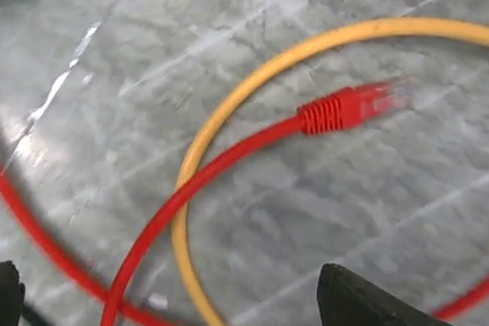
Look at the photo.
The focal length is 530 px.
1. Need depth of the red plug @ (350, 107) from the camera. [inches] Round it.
8 inches.
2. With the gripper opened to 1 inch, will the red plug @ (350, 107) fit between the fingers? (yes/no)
Yes.
